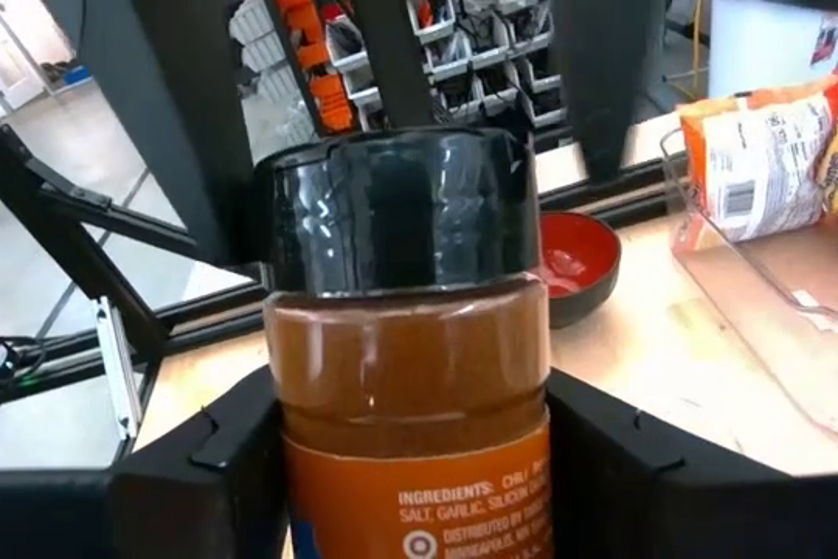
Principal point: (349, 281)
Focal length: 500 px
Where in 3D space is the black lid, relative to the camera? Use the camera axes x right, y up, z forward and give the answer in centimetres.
(0.7, 0.9, 6.1)
